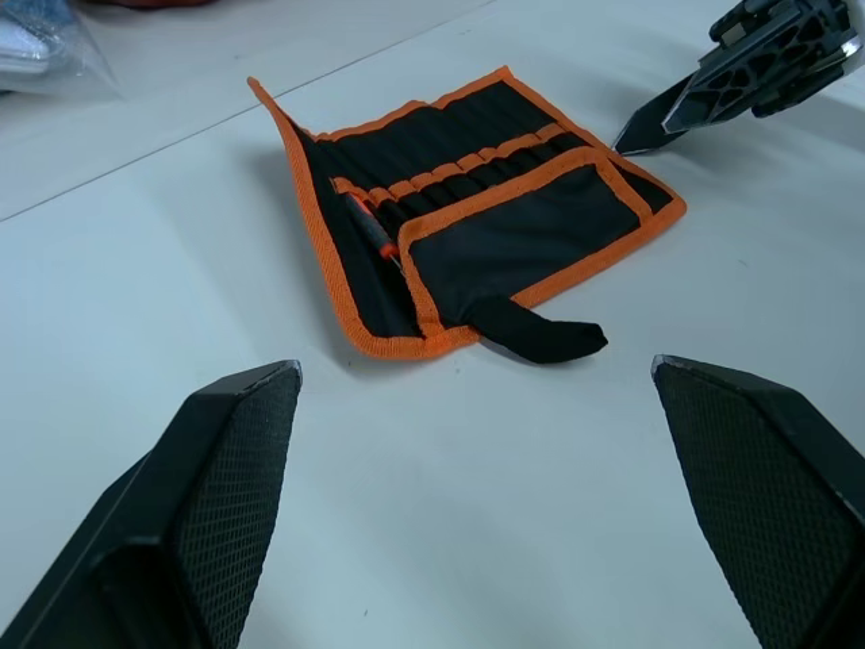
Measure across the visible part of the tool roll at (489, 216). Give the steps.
True size ≈ 19.5 cm
Edge pixels: (306, 224), (684, 208)
Size in pixels = √((684 − 306)² + (224 − 208)²) = 378 px
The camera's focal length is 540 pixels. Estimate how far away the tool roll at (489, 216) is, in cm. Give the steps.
Depth = focal length × true size ÷ size in pixels = 540 × 19.5 ÷ 378 = 27.9 cm
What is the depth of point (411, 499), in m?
0.180
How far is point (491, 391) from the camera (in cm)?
20.8
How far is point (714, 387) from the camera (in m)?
0.082
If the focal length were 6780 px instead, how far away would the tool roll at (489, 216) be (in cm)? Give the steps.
Depth = focal length × true size ÷ size in pixels = 6780 × 19.5 ÷ 378 = 349.8 cm
